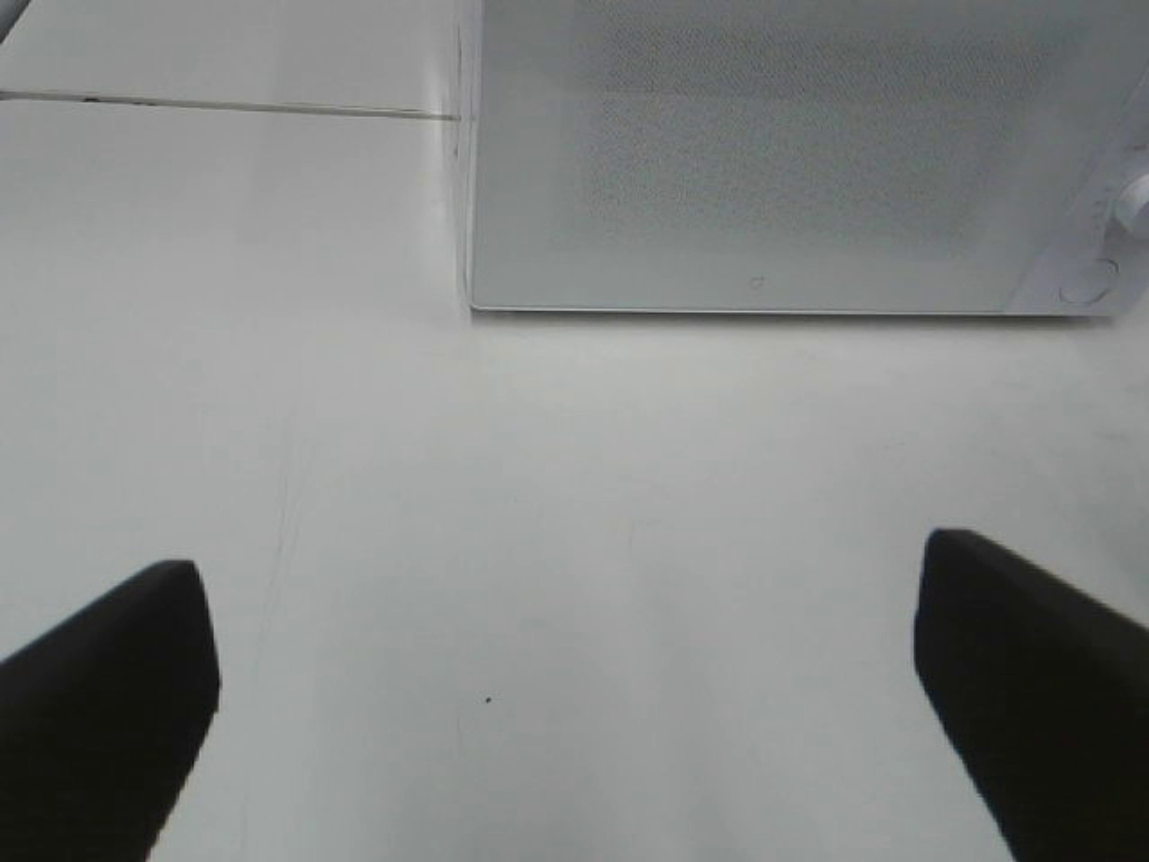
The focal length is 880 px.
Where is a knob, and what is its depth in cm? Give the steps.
Location: (1131, 211)
Edges: (1131, 184), (1131, 234)
Span in the image = 234 - 184 = 50 px
Physical span ~ 2.9 cm
Distance = focal length * physical span / span in the image = 880 * 2.9 / 50 = 51.0 cm
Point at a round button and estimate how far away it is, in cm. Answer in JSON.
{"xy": [1096, 279], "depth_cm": 55.0}
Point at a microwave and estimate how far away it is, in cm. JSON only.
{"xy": [776, 157], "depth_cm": 47.2}
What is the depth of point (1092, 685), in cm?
8.6
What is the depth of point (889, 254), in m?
0.525
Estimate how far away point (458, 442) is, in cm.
47.0
